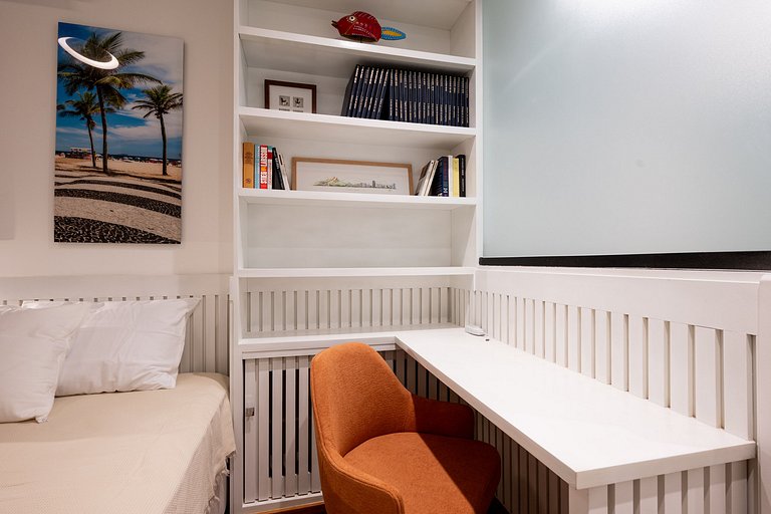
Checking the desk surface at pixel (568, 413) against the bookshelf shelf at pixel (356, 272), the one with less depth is the desk surface.
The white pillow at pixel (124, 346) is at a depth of 188cm.
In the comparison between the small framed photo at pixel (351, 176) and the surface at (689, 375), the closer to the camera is the surface at (689, 375).
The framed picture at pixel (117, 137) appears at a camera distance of 216cm.
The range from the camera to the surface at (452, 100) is 225cm.
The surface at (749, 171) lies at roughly 113cm from the camera.
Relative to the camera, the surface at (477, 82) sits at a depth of 220cm.
